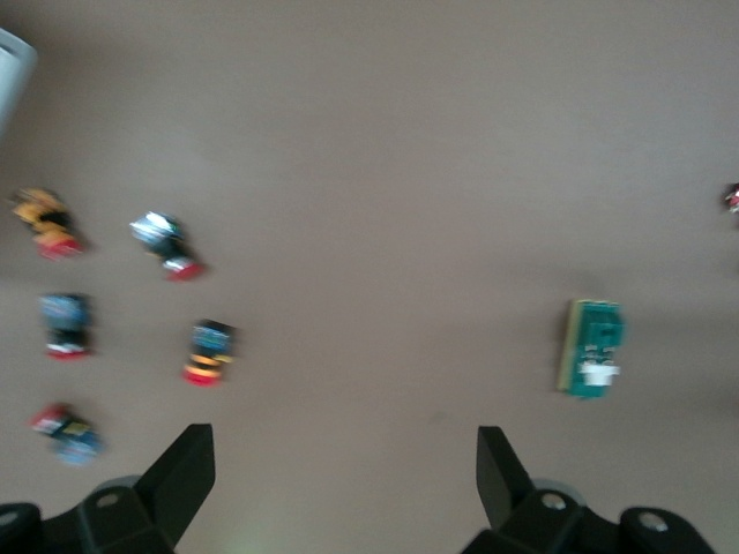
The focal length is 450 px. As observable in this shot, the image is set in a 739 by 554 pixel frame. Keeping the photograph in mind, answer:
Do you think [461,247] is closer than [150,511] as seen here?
No

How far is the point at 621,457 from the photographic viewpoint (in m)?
0.609

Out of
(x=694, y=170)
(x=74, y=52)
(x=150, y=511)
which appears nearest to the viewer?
(x=150, y=511)

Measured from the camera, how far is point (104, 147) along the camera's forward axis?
1.709ft

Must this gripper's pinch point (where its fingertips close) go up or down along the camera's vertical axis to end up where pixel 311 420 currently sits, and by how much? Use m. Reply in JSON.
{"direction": "down", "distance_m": 0.120}

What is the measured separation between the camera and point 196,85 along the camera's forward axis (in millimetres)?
512

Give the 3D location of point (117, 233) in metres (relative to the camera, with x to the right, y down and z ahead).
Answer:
(-0.310, -0.059, 0.539)

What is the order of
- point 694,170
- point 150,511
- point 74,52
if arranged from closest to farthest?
1. point 150,511
2. point 74,52
3. point 694,170

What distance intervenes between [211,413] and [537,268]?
45.9cm

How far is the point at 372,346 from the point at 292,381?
11.3 cm

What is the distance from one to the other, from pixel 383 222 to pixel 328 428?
0.280 meters

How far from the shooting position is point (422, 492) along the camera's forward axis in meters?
0.610

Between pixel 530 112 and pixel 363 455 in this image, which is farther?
pixel 363 455

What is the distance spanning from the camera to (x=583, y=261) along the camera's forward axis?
56.0cm

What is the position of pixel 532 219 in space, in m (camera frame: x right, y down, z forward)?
(0.196, -0.076, 0.549)

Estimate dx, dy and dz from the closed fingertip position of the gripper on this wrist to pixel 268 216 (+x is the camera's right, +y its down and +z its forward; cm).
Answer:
(-11.6, -14.1, 37.6)

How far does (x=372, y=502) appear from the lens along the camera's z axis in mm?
611

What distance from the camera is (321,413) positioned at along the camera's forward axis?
23.08 inches

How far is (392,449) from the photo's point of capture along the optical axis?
0.598 m

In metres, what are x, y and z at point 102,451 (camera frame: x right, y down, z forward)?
(-0.361, 0.226, 0.590)

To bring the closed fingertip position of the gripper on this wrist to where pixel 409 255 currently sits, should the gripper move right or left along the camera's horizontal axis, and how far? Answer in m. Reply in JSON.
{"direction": "right", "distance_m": 0.055}

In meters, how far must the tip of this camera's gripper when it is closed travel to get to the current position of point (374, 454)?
0.466

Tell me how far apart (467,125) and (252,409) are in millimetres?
446

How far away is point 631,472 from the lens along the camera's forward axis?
2.014 feet

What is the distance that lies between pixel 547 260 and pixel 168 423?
0.533 metres

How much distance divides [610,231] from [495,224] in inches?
5.72

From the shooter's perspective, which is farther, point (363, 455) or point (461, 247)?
point (363, 455)
